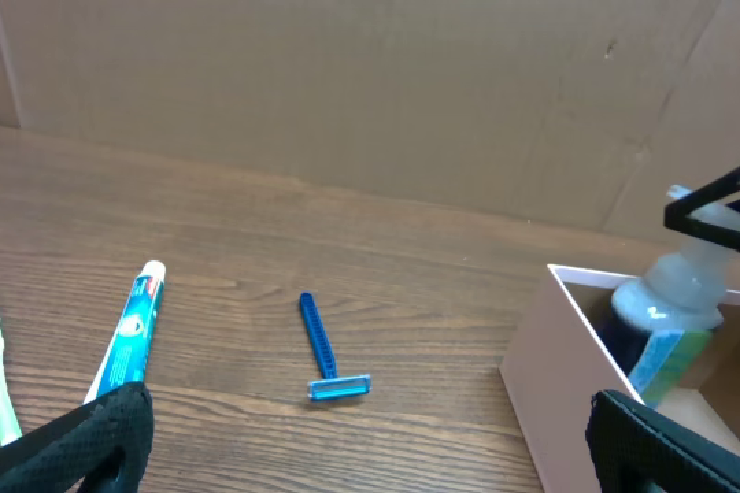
From the camera's view, is my hand to the right of the blue handle at (315, 330)?
1. Yes
2. No
1. Yes
Look at the blue handle at (315, 330): is the bottle at (657, 330) to its left or its right in the photo?
1. left
2. right
2. right
